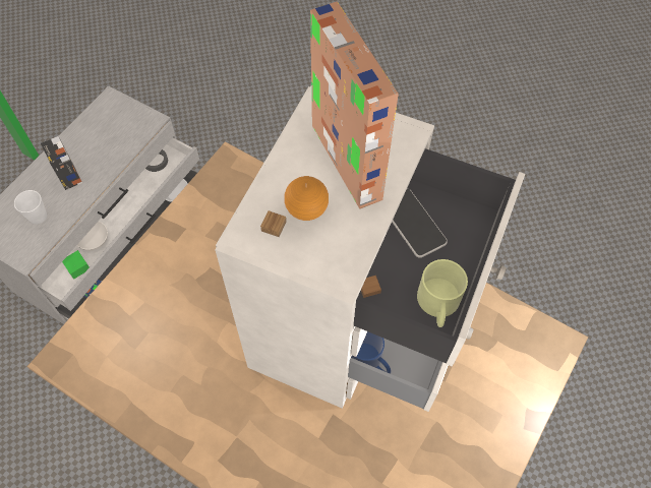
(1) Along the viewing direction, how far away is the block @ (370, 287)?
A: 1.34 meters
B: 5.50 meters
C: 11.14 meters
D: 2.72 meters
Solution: A
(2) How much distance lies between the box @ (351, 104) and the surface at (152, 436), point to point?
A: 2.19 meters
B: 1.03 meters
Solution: B
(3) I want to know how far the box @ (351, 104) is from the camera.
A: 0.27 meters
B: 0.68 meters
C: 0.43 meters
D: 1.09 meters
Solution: D
